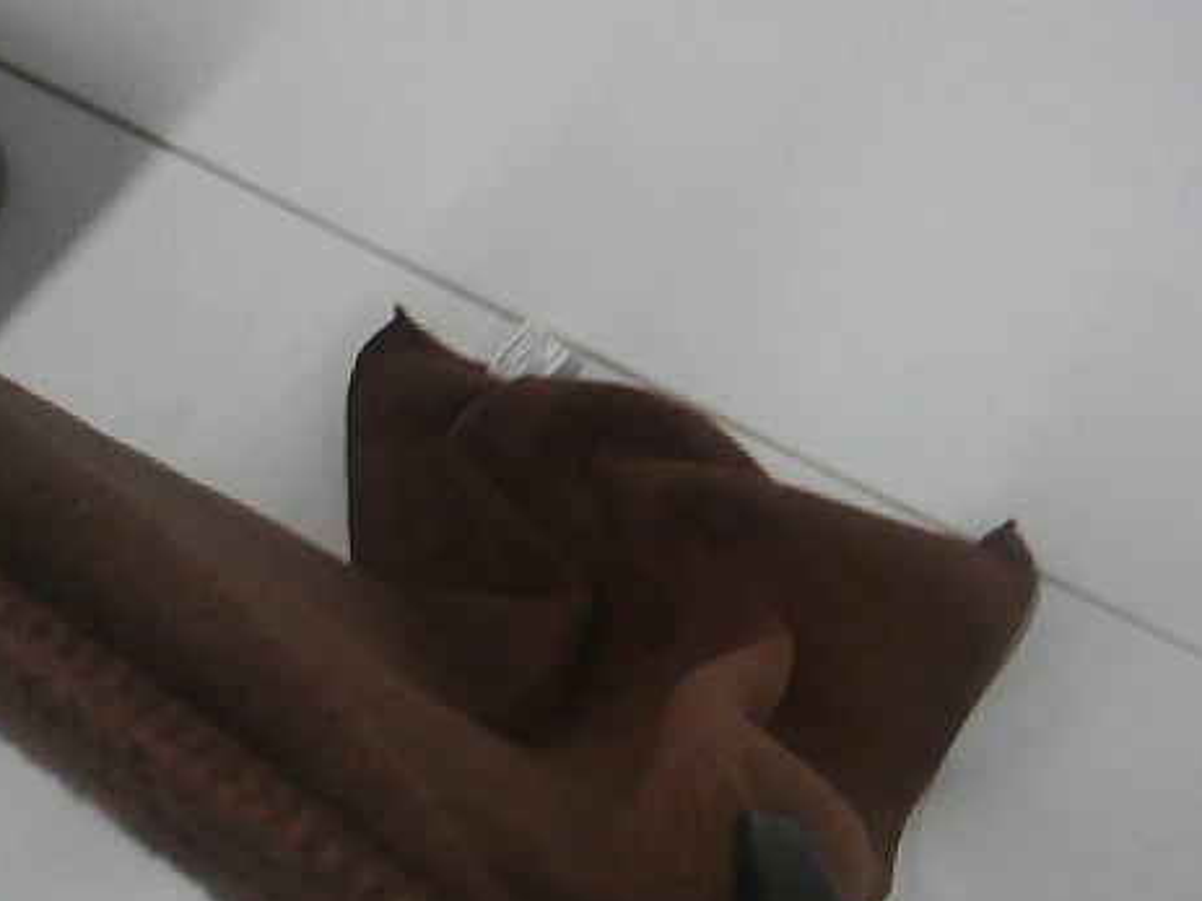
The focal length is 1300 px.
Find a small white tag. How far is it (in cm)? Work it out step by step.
Position in the image: (536, 351)
Opposite edges: (498, 351), (571, 348)
Size in pixels = √((571 − 498)² + (351 − 348)²) = 73 px
True size ≈ 3.2 cm
Distance from the camera = focal length × true size / size in pixels = 1300 × 3.2 / 73 = 57.0 cm
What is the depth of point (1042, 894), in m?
0.51
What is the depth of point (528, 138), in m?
0.61
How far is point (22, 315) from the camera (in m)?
0.57
